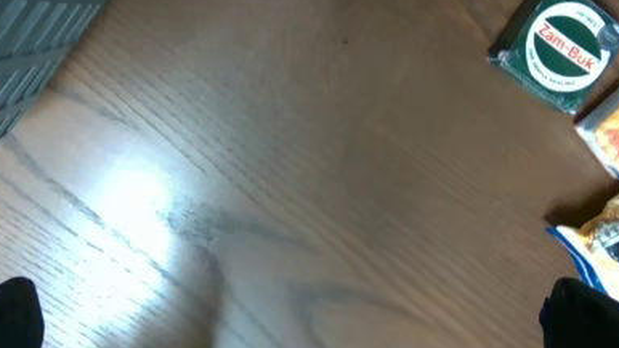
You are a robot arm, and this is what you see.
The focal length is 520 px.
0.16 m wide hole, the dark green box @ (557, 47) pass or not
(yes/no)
Yes

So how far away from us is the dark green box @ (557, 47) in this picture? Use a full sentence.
Measured from the camera, the dark green box @ (557, 47) is 0.327 m away.

